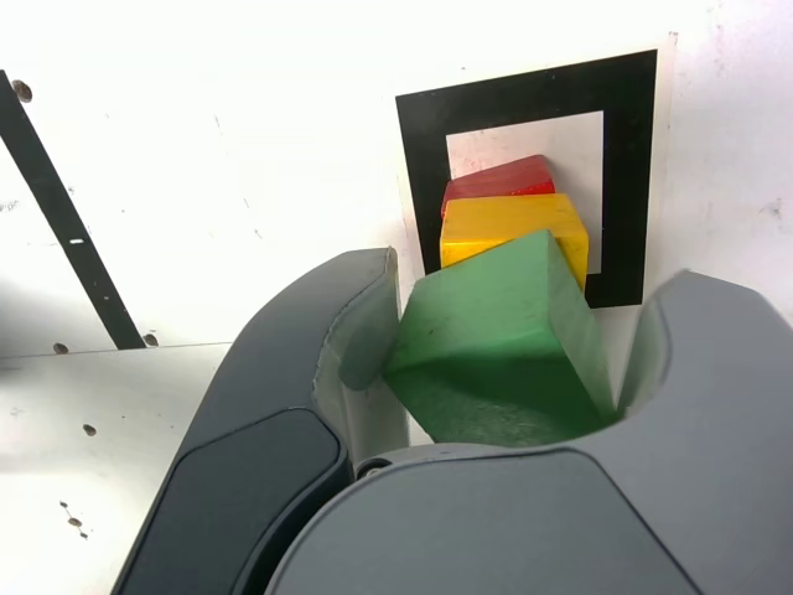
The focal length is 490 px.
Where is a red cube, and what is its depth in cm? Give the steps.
Location: (496, 181)
Edge pixels: (444, 196), (551, 172)
Size in the image = √((551 - 444)² + (196 - 172)²) = 110 px
Actual size ≈ 3.9 cm
Depth = focal length · actual size / size in the image = 490 · 3.9 / 110 = 17.4 cm
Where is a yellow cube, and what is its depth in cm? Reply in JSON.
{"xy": [508, 231], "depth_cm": 13.7}
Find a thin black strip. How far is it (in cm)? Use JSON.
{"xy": [62, 223], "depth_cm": 24.8}
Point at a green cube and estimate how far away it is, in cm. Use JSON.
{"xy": [503, 348], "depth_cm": 10.3}
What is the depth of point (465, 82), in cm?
18.8
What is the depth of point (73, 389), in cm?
30.8
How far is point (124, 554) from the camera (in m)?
0.395
